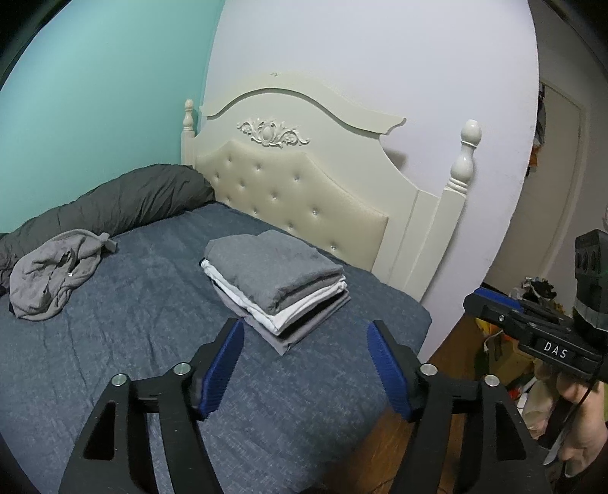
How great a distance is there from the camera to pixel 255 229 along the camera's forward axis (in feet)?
3.02

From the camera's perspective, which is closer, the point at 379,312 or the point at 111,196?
the point at 379,312

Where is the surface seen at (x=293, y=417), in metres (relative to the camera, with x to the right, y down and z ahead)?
(-0.021, 0.296, 0.370)

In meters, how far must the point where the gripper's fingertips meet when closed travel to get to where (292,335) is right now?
0.41

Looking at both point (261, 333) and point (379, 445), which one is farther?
point (379, 445)

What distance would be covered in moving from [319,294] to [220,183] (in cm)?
81.1

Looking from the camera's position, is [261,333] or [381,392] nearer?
[381,392]

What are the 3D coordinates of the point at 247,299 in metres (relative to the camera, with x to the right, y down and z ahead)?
(-0.126, 0.087, 0.503)

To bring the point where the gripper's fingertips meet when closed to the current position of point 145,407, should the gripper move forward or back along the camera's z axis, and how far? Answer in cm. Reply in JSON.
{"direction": "back", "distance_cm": 6.9}

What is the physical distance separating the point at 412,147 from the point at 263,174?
55.5cm

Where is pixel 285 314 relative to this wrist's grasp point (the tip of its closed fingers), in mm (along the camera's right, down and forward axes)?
(-39, 73, 325)

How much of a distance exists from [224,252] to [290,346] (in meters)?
0.28

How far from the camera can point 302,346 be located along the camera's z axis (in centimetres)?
51.5

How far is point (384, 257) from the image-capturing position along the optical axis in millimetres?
729

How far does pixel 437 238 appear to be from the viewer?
0.59m

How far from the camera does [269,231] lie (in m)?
0.71

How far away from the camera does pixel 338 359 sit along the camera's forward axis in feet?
1.60

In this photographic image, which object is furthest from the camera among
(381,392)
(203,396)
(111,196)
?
(111,196)

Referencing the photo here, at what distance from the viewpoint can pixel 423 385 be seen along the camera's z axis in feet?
0.24

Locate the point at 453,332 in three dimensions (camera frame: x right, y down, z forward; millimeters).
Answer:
(951, 467, 1230)

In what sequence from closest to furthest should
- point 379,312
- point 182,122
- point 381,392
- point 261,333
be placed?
point 381,392
point 261,333
point 379,312
point 182,122

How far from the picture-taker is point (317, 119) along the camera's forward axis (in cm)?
66.2

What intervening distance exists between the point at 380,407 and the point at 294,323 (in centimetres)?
27.5

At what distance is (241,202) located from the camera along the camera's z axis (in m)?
1.00

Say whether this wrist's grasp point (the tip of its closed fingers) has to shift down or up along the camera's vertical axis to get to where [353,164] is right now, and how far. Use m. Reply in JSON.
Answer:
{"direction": "up", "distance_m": 0.324}

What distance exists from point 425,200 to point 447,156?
0.569 feet

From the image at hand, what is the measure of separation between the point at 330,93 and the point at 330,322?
67.1cm
